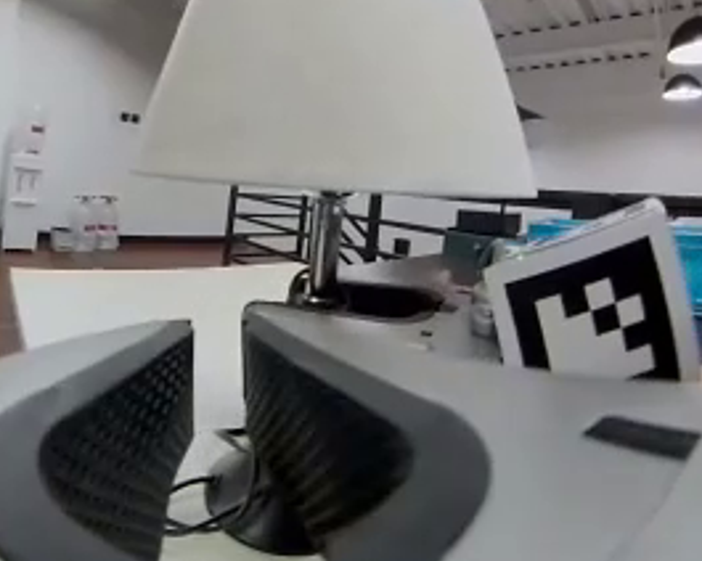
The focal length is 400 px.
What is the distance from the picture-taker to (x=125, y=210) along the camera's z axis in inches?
126.40

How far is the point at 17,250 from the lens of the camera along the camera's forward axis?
231.3 centimetres

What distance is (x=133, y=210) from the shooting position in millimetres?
3275

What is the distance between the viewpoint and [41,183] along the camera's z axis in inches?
91.99

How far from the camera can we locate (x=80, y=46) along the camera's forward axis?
236.7cm

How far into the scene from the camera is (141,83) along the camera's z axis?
292.3 centimetres

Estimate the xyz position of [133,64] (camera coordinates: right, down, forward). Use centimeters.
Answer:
(-186.9, -185.7, 279.9)

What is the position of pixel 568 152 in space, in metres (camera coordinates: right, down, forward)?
(2.504, -1.241, 4.436)

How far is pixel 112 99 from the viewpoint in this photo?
2761mm

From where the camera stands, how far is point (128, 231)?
330.0cm

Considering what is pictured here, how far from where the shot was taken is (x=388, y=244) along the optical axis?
4732mm

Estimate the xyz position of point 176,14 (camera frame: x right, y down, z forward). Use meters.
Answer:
(-1.549, -2.481, 2.929)
